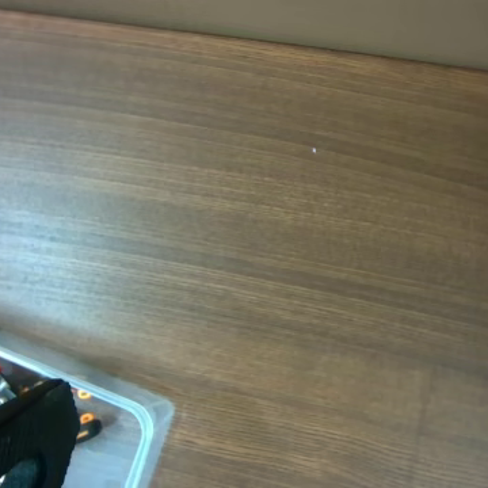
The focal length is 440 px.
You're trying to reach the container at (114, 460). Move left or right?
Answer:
I'm going with left.
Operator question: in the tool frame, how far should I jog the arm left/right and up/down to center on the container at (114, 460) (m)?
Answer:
The gripper should go 0.146 metres left and 0.242 metres down.
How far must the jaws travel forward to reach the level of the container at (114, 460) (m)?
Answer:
Around 0.180 metres forward.
